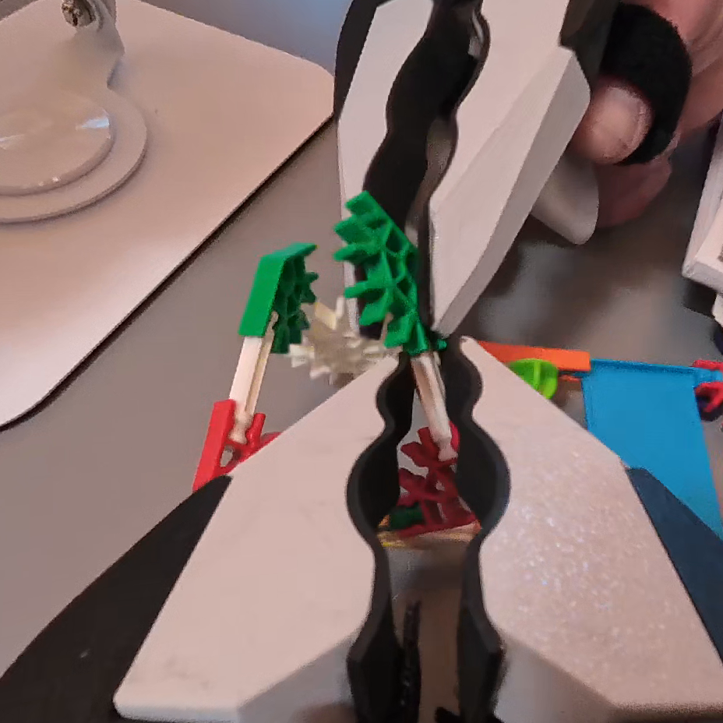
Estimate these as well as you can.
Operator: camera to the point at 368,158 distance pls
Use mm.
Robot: 161 mm.
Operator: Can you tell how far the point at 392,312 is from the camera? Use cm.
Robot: 13.7 cm.
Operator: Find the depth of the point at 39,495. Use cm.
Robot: 18.8 cm.
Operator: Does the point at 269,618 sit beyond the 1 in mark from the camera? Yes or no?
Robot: Yes.
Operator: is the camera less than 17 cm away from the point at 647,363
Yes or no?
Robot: No.
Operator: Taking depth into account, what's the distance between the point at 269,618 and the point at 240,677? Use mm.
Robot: 8 mm.
